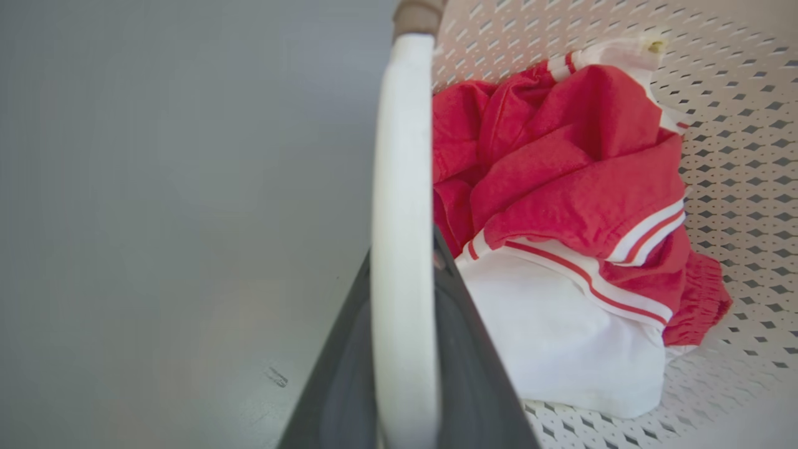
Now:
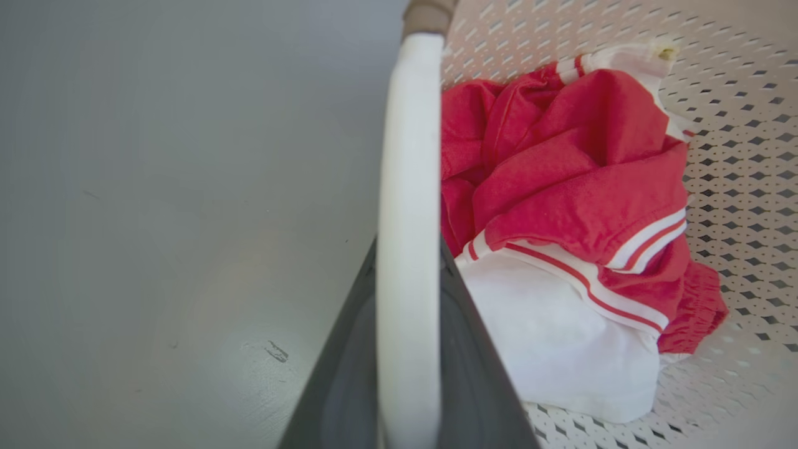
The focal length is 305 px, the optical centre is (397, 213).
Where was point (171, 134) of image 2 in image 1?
[187, 177]
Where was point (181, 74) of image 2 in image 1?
[196, 127]
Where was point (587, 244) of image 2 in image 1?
moved
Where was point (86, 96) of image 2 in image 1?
[116, 147]
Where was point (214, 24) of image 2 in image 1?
[225, 86]
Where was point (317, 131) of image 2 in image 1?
[311, 171]
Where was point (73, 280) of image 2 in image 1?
[96, 305]
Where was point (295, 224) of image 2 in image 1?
[292, 251]
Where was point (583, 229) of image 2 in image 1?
moved
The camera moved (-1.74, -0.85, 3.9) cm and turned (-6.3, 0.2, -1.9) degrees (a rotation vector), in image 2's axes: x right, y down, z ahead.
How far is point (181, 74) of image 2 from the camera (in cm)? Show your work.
Match in image 1: (196, 127)
Lens distortion: small
With the camera's turn undone = (196, 127) rotated by (6.3, -0.2, 1.9) degrees = (190, 82)
Disparity in x = 190 - 181 = 9 px, too small to triangulate
Depth ~ 24.2 cm
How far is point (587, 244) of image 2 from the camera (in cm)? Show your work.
Match in image 1: it moved, so can't triangulate
Depth ~ 14.1 cm
